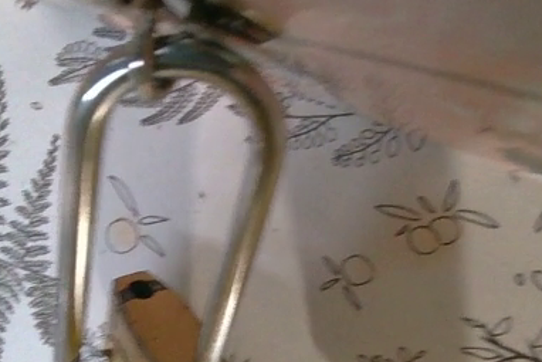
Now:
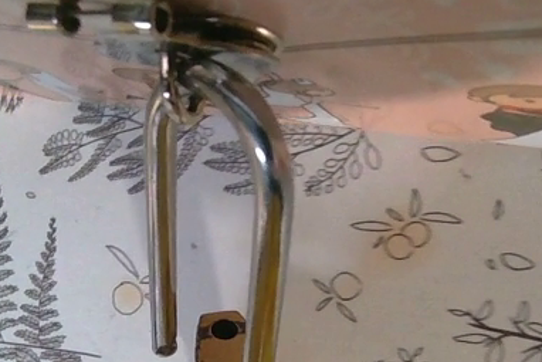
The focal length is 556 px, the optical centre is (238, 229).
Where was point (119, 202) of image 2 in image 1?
[130, 131]
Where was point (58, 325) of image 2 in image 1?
[46, 250]
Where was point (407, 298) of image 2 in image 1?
[421, 297]
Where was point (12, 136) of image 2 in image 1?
[25, 37]
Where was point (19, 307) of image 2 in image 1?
[7, 222]
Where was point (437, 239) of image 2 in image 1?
[467, 240]
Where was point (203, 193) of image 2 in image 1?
[221, 140]
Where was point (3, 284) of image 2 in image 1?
out of view
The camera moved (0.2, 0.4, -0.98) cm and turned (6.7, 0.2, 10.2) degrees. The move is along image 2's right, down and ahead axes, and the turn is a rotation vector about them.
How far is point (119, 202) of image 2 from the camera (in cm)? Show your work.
Match in image 1: (130, 131)
Lens distortion: small
With the camera's turn undone = (130, 131) rotated by (-6.7, -0.2, -10.2) degrees = (120, 217)
Parallax in y = 217 - 202 = 15 px
Pixels from centre = 217 - 229 = -12 px
Depth = (focal length · move down - pixels from centre · move ahead) / parallax = (556 · 0.4 - (-12) · (-0.98)) / 15 = (222.4 - 11.76) / 15 = 210.64 / 15 = 14.0 cm
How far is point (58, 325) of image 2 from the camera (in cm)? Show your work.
Match in image 1: (46, 250)
Lens distortion: small
With the camera's turn undone = (46, 250) rotated by (-6.7, -0.2, -10.2) degrees = (54, 350)
Parallax in y = 350 - 325 = 25 px
Pixels from centre = 350 - 229 = 121 px
Depth = (focal length · move down - pixels from centre · move ahead) / parallax = (556 · 0.4 - 121 · (-0.98)) / 25 = (222.4 - (-118.58)) / 25 = 340.98 / 25 = 13.6 cm
